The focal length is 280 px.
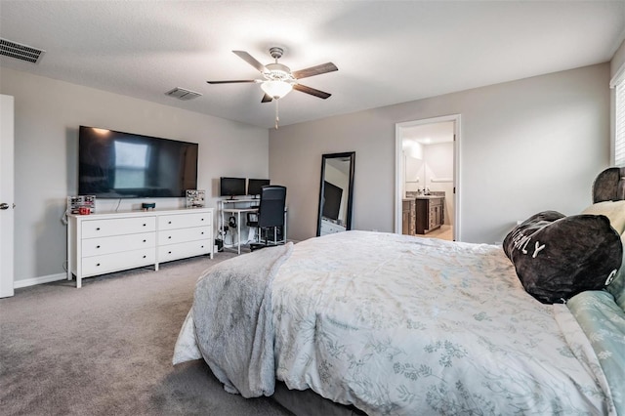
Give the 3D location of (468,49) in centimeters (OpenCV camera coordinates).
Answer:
(147, -149, 266)

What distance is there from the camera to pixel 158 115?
14.1 ft

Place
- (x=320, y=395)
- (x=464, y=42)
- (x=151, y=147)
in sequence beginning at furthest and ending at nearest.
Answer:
(x=151, y=147)
(x=464, y=42)
(x=320, y=395)

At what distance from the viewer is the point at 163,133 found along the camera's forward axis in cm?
437

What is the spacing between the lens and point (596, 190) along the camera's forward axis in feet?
6.83

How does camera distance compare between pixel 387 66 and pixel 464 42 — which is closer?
pixel 464 42

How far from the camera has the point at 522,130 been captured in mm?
3346

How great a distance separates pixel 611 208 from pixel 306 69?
7.29ft

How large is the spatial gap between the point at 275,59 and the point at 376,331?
2.66 meters

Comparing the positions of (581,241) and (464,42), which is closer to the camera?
(581,241)

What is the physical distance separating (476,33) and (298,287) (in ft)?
8.51

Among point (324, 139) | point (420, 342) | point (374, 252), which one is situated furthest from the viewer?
point (324, 139)

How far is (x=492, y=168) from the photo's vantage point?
3.55 metres

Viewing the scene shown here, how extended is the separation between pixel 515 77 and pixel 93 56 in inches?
180

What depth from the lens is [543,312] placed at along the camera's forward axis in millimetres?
1000

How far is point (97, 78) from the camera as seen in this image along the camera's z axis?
3.34m

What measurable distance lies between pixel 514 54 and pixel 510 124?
925 millimetres

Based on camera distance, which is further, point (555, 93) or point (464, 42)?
point (555, 93)

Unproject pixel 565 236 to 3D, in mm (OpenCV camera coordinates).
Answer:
(983, 112, 1098)

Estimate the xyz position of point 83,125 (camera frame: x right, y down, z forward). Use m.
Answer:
(-2.93, -1.05, 3.61)

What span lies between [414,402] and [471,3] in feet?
8.24

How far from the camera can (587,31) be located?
239cm

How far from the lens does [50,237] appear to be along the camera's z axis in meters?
3.40
